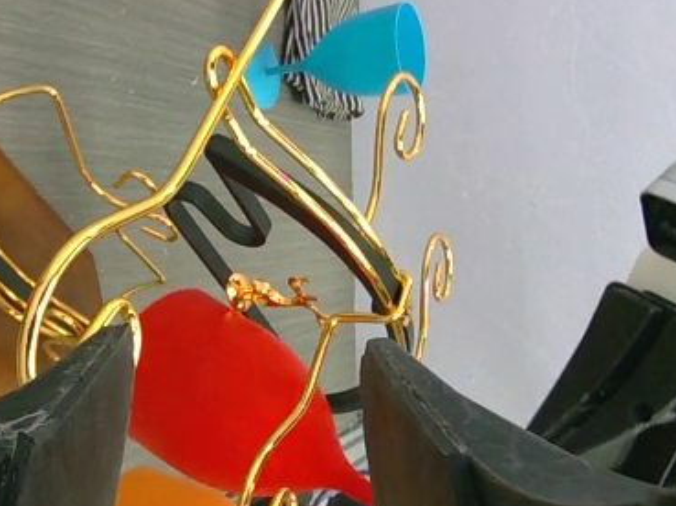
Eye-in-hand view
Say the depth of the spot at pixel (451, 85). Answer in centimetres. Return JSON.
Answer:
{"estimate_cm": 94.4}
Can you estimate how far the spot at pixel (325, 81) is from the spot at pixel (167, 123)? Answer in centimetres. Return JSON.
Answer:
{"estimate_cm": 17.2}
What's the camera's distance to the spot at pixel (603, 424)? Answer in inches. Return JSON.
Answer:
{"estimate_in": 12.2}
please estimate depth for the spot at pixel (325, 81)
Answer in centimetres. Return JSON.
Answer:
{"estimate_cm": 70.4}
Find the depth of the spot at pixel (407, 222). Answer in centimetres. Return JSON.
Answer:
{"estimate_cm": 97.7}
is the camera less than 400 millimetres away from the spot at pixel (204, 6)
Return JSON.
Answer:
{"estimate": false}
